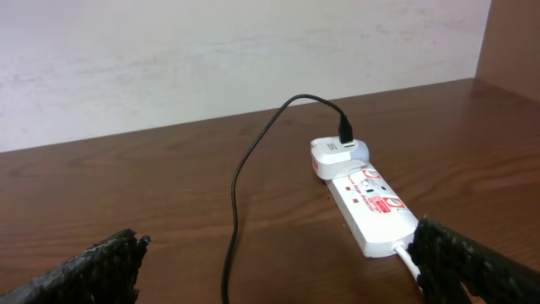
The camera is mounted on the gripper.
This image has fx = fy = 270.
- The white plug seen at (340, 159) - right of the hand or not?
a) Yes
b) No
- a)
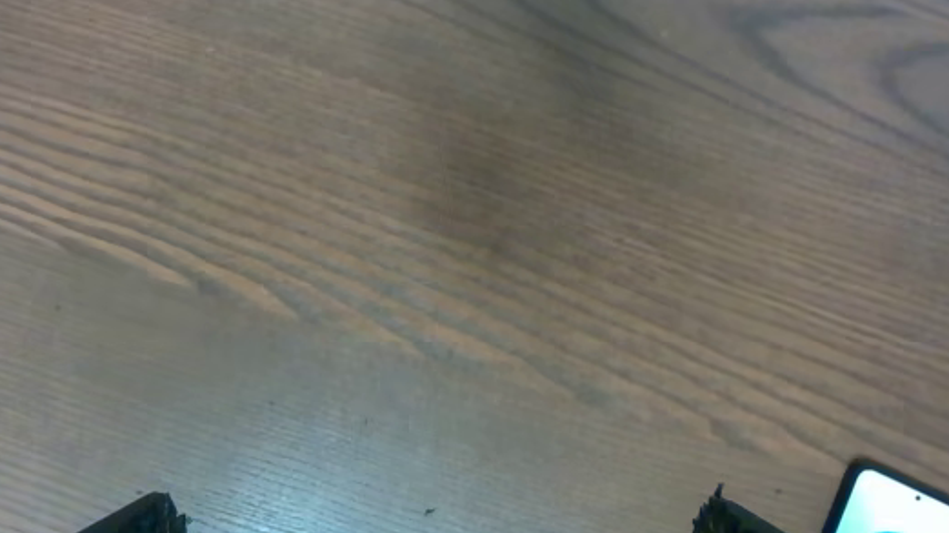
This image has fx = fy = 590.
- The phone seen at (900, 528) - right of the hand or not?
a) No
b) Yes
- b)
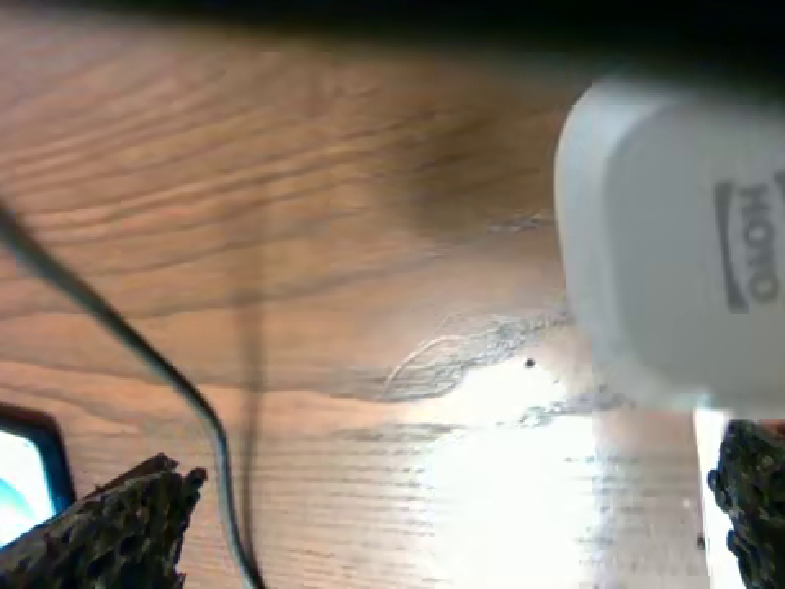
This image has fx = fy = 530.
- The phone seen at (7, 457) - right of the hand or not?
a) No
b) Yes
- a)
